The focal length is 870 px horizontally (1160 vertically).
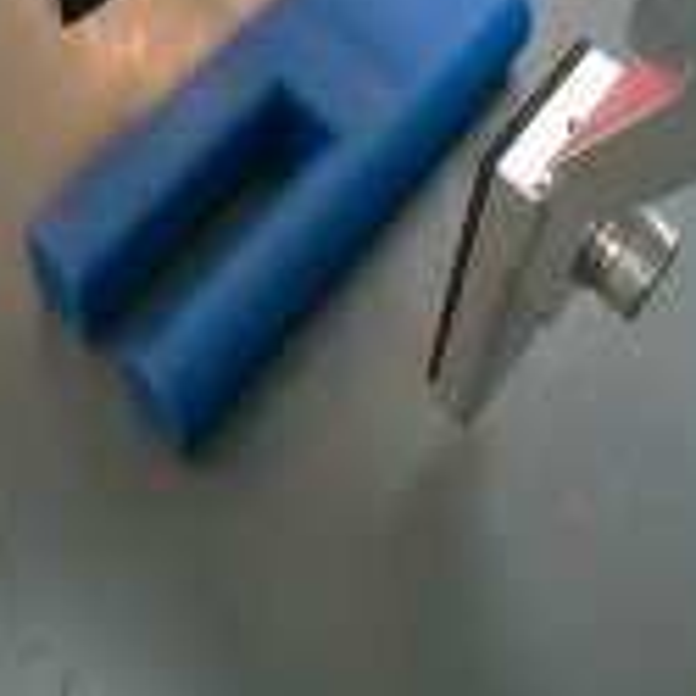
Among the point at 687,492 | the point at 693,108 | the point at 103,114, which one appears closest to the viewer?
the point at 693,108

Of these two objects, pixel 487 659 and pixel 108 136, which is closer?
pixel 487 659

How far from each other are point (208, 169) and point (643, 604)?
89mm

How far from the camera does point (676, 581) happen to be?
146 millimetres

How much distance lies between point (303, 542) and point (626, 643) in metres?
0.050

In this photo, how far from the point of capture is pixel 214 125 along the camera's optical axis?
155mm

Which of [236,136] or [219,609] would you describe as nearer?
[219,609]

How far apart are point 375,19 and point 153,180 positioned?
0.170 feet

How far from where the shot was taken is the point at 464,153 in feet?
0.587

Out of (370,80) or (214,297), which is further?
(370,80)

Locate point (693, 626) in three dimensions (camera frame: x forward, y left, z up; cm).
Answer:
(14.3, -5.2, -3.2)

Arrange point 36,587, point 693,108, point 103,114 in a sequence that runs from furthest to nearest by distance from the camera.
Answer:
point 103,114, point 36,587, point 693,108

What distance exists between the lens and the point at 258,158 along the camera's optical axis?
0.542ft

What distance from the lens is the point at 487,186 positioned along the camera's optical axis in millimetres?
115

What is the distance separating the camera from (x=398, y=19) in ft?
0.560

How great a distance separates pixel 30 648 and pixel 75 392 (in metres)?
0.034

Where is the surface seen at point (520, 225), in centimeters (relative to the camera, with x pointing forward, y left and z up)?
(11.4, -2.1, 1.2)

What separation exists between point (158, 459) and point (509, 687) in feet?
0.200

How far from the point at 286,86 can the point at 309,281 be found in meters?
0.030

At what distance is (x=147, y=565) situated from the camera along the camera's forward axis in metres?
0.136

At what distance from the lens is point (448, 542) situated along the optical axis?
0.471 ft

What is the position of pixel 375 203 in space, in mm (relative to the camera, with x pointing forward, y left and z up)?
(158, -5, 20)

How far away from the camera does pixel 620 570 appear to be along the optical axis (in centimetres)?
14.5
